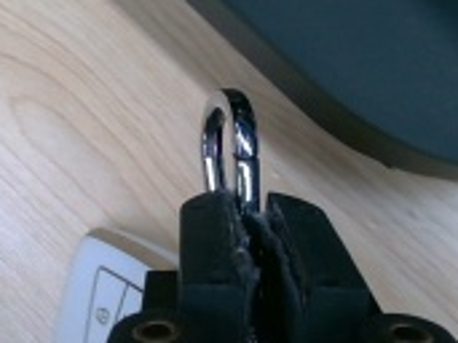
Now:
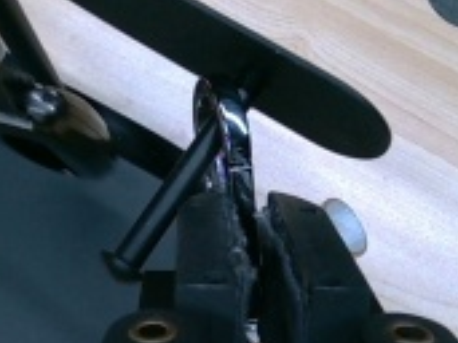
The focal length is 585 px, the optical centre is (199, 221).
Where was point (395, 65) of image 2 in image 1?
out of view
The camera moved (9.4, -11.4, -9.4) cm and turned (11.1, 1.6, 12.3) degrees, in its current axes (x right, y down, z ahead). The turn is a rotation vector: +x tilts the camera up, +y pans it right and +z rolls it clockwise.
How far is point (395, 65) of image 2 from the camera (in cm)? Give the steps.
Match in image 1: out of view, so can't triangulate
Depth by eye ≈ 30.6 cm
